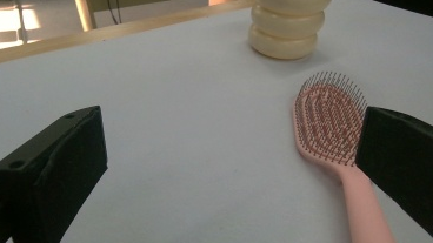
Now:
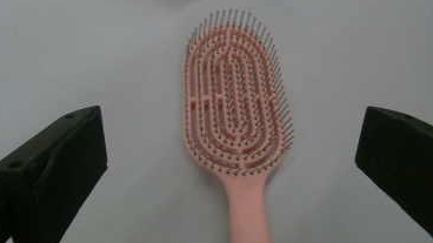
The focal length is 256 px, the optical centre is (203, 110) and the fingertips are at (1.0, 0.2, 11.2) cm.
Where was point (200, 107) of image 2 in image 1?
[309, 128]
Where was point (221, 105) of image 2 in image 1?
[325, 129]
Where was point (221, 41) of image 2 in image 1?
[322, 93]
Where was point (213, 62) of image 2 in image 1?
[316, 105]
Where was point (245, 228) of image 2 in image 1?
[359, 198]
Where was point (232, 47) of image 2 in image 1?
[330, 97]
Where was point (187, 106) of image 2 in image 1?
[299, 127]
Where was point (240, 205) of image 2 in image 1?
[351, 183]
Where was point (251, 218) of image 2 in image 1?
[362, 192]
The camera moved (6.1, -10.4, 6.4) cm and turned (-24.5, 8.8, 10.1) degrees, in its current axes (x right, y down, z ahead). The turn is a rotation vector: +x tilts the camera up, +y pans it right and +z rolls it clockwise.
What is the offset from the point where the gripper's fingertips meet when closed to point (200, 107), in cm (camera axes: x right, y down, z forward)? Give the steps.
Same point in image 1: (309, 128)
Lens distortion: small
Corrected for the turn = (309, 128) rotated by (24.5, -8.8, -10.1) degrees = (263, 0)
Shift in y = 0 - 107 = -107 px
Pixels from centre = 0 - 110 = -110 px
Depth = (focal length * move down - pixels from centre * move ahead) / shift = (256 * (-10.4) - (-110) * 6.4) / (-107) = (-2662.4 - (-704)) / (-107) = -1958.4 / (-107) = 18.3 cm
Right of the camera = (x - centre x) * depth / focal length = (200 - 203) * 18.3 / 256 = -0.2 cm
Down from the camera = (y - centre y) * depth / focal length = (107 - 110) * 18.3 / 256 = -0.2 cm
Offset = (right, down, depth) - fingertips = (-0.2, -0.2, 18.3) - (1.0, 0.2, 11.2) = (-1.2, -0.4, 7.1) cm
Between the fingers? no
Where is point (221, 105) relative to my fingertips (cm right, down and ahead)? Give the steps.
Same point in image 1: (325, 129)
Lens distortion: small
Corrected for the turn = (325, 129) rotated by (24.5, -8.8, -10.1) degrees = (278, -1)
Shift in y = -1 - 105 = -106 px
Pixels from centre = -1 - 110 = -111 px
Depth = (focal length * move down - pixels from centre * move ahead) / shift = (256 * (-10.4) - (-111) * 6.4) / (-106) = (-2662.4 - (-710.4)) / (-106) = -1952 / (-106) = 18.4 cm
Right of the camera = (x - centre x) * depth / focal length = (221 - 203) * 18.4 / 256 = 1.3 cm
Down from the camera = (y - centre y) * depth / focal length = (105 - 110) * 18.4 / 256 = -0.4 cm
Offset = (right, down, depth) - fingertips = (1.3, -0.4, 18.4) - (1.0, 0.2, 11.2) = (0.3, -0.6, 7.2) cm
Between the fingers? no
